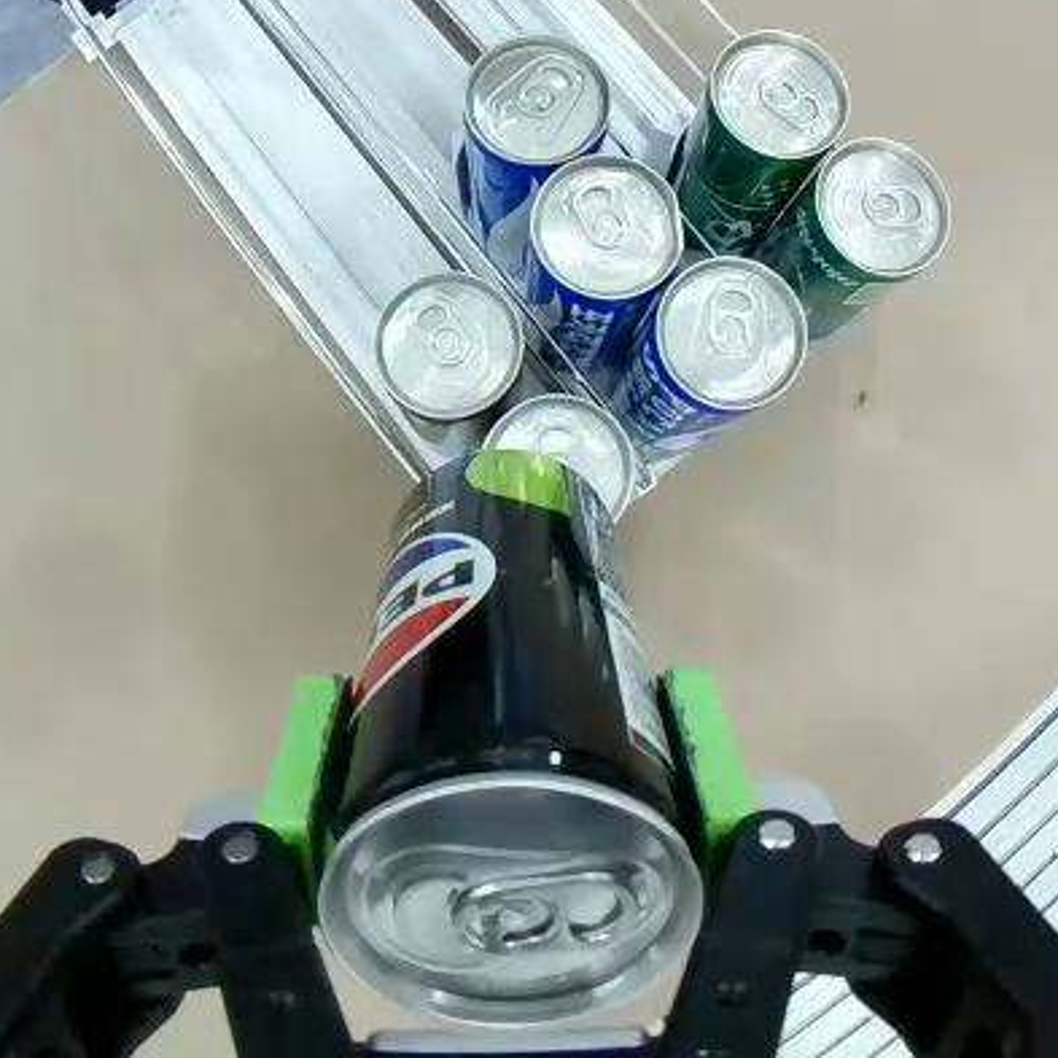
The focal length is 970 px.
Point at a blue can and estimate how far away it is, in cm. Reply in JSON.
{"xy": [604, 222], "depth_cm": 31.8}
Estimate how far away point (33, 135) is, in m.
0.467
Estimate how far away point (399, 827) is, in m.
0.105
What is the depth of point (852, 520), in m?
0.447
